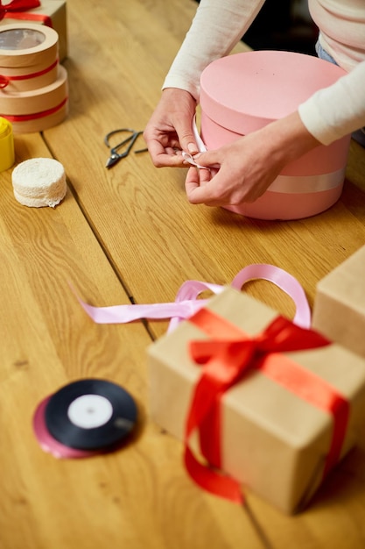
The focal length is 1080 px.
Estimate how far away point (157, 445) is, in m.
1.194
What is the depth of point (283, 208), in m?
1.490
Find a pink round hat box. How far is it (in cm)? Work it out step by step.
Pixel: (264, 103)
Opposite edges: (238, 54), (317, 212)
Size in the image = √((317 − 238)² + (212 − 54)²) = 177 px
Actual size ≈ 24.0 cm
Distance = focal length × actual size ÷ size in the image = 1080 × 24.0 ÷ 177 = 146.4 cm
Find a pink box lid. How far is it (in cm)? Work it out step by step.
Pixel: (262, 87)
Opposite edges: (200, 101), (342, 69)
Size in the image = √((342 − 200)² + (101 − 69)²) = 146 px
Actual size ≈ 19.8 cm
Distance = focal length × actual size ÷ size in the image = 1080 × 19.8 ÷ 146 = 146.5 cm
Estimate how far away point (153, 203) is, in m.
1.537
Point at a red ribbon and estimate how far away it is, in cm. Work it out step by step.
Pixel: (232, 370)
Opposite edges: (186, 468), (300, 328)
Size in the image = √((300 − 186)² + (468 − 328)²) = 181 px
Actual size ≈ 18.9 cm
Distance = focal length × actual size ÷ size in the image = 1080 × 18.9 ÷ 181 = 112.8 cm
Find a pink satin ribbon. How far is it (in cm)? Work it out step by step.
Pixel: (194, 303)
Opposite edges: (87, 314), (301, 286)
Size in the image = √((301 − 87)² + (314 − 286)²) = 216 px
Actual size ≈ 26.7 cm
Distance = focal length × actual size ÷ size in the image = 1080 × 26.7 ÷ 216 = 133.5 cm
